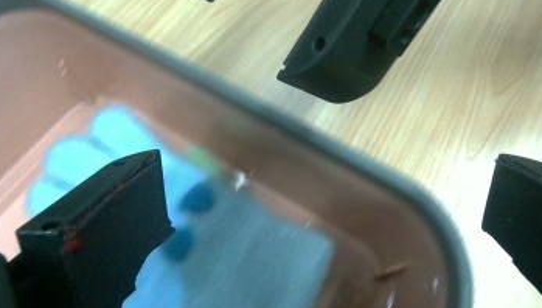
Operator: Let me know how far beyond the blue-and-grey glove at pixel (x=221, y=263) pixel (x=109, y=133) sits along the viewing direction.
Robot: About 32 mm
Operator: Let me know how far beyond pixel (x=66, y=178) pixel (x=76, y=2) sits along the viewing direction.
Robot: About 165 mm
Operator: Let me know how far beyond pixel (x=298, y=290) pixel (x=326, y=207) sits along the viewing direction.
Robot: About 72 mm
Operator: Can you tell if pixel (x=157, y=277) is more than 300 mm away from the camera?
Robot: No
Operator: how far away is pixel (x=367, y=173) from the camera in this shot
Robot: About 125 mm
